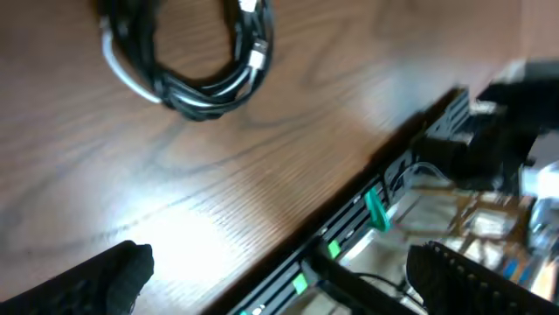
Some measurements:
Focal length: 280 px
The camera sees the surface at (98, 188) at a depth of 0.219 m.
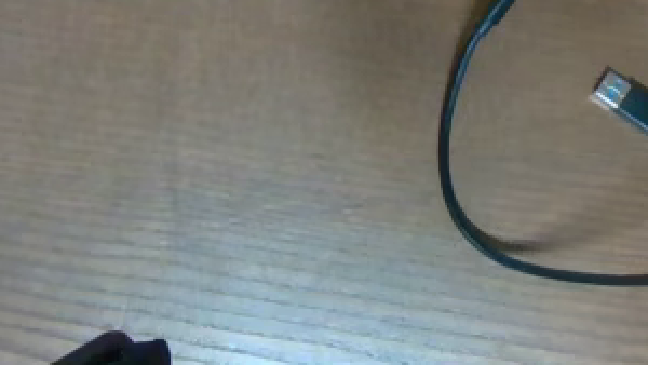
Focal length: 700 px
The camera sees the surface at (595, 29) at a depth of 0.294 m.
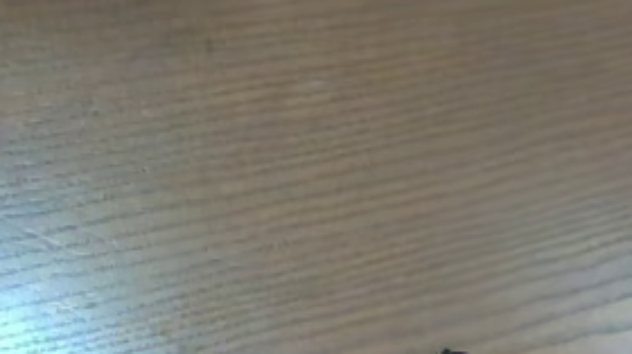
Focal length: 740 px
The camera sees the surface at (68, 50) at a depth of 0.190 m.
